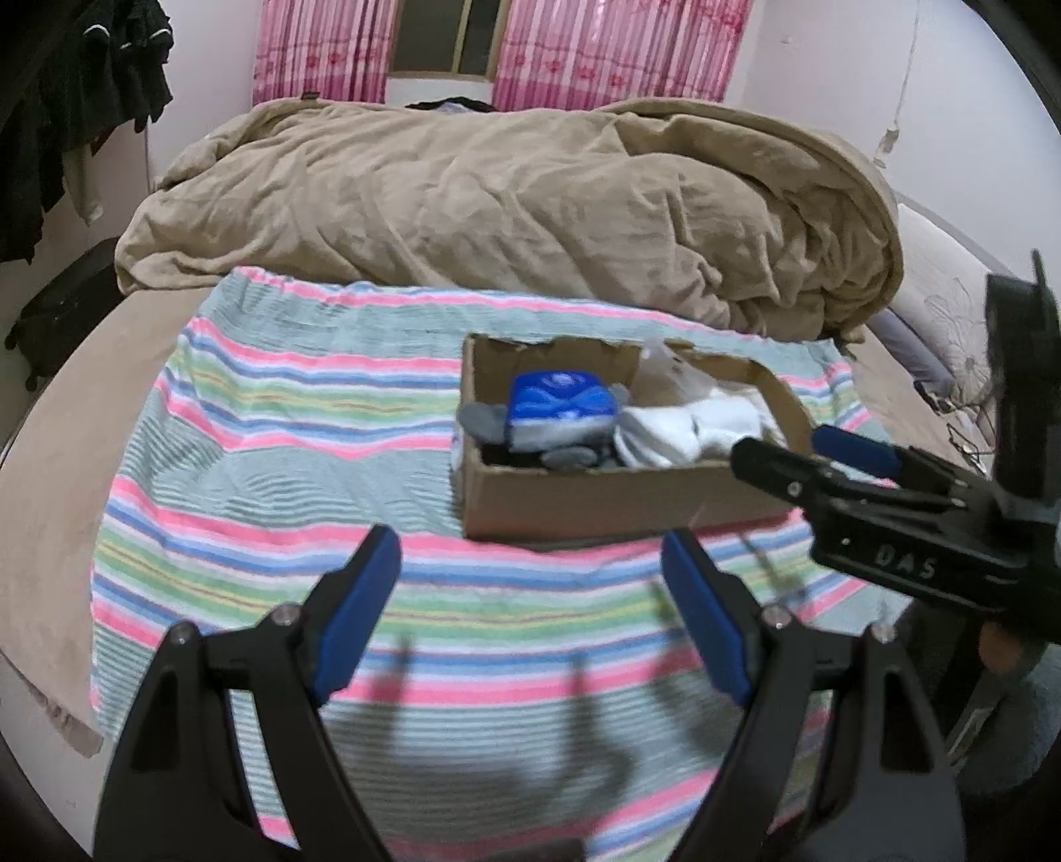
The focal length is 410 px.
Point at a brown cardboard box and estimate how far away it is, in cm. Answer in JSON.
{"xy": [506, 501], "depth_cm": 19.8}
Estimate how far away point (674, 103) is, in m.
0.424
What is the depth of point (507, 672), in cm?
18.0
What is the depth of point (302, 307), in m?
0.329
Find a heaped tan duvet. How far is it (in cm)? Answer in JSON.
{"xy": [720, 217], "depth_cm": 41.1}
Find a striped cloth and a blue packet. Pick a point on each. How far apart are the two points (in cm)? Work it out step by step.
Striped cloth: at (524, 695), depth ≈ 17.3 cm
Blue packet: at (554, 408), depth ≈ 21.0 cm
Gap across the image ≈ 14.5 cm
Depth gap = 21.0 − 17.3 = 3.7 cm
Straight-line distance = √(gap across the image² + depth gap²) = √(14.5² + 3.7²) = 15.0 cm
